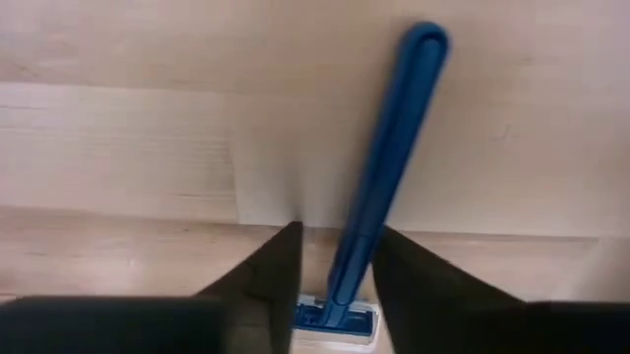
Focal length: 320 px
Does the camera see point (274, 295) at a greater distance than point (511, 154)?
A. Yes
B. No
B. No
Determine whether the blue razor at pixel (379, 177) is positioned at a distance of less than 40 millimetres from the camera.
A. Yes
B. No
B. No
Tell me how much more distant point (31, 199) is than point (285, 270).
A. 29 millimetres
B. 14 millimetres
A. 29 millimetres
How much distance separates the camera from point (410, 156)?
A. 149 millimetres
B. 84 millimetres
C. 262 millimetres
B. 84 millimetres
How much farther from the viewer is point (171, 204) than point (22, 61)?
24 millimetres
